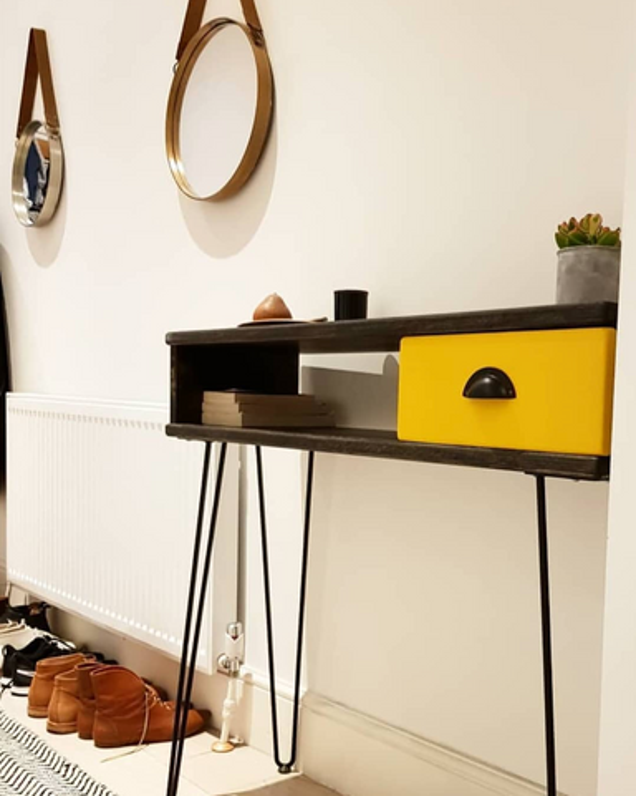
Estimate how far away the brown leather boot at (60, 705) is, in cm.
195.8
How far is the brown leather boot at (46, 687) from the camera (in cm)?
206.8
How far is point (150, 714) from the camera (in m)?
1.892
